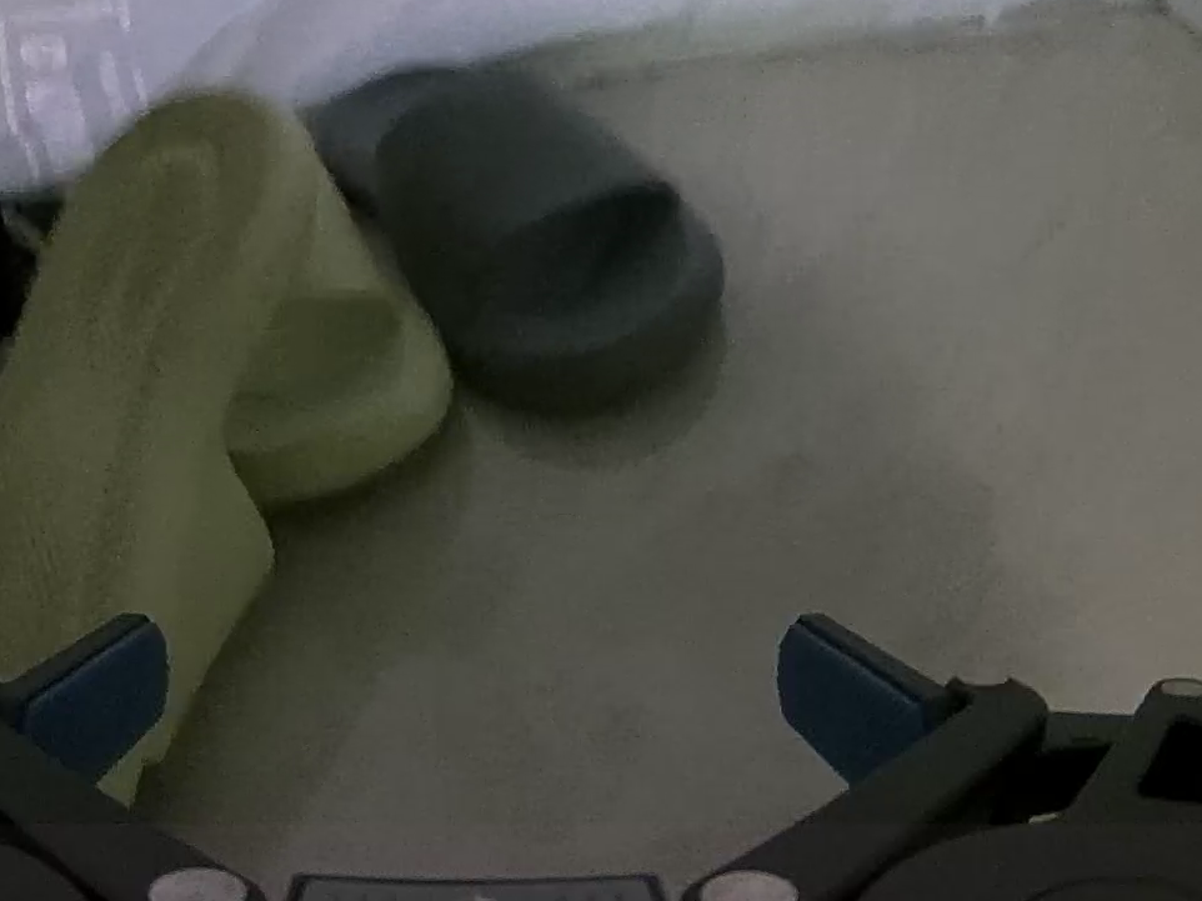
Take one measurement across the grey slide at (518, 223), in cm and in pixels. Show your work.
Physical size ≈ 9.6 cm
Endpoints: (414, 291), (631, 151)
Size in the image = √((631 - 414)² + (291 - 151)²) = 258 px
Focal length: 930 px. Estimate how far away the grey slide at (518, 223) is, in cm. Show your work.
Depth = focal length · physical size / size in the image = 930 · 9.6 / 258 = 34.6 cm
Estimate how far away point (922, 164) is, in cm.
38.9
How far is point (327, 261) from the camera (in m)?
0.317
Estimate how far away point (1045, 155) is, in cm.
38.0
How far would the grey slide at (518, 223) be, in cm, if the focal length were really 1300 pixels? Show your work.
Depth = focal length · physical size / size in the image = 1300 · 9.6 / 258 = 48.4 cm
